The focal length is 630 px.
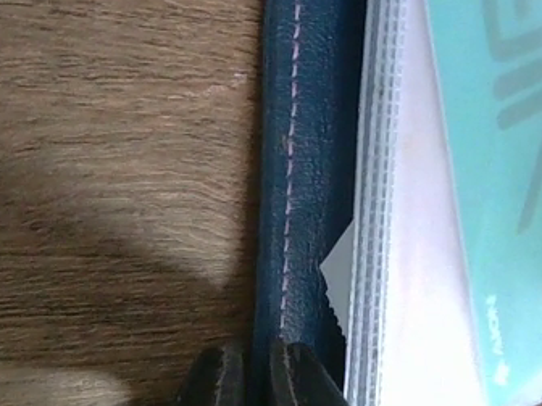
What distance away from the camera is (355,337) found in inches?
3.88

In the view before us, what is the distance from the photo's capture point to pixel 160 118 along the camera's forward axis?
8.8 cm

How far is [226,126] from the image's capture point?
0.094m

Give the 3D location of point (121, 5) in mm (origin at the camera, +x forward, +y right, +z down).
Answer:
(83, -20, -27)

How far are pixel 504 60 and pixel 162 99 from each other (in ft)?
0.194

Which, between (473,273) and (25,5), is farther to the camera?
(473,273)

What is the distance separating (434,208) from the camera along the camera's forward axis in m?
0.101

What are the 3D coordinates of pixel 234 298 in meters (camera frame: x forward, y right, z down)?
(0.100, -0.006, 0.015)

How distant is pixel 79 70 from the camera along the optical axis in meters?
0.081

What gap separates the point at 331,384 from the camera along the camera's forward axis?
7.9cm

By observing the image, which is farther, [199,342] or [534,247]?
[534,247]

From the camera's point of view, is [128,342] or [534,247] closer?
[128,342]

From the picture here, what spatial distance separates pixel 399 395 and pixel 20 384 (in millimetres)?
56

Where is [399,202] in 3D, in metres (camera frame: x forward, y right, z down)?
(0.096, 0.019, 0.000)

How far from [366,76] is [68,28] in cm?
4.3

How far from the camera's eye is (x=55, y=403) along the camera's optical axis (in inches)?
3.37

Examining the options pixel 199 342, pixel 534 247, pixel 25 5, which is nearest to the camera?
pixel 25 5

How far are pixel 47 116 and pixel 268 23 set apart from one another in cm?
3.6

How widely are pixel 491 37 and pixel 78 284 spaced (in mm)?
76

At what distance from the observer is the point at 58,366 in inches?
3.35

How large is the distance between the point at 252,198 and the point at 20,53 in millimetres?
40

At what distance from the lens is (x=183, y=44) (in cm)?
8.8

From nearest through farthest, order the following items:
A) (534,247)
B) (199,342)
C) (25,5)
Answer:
(25,5)
(199,342)
(534,247)
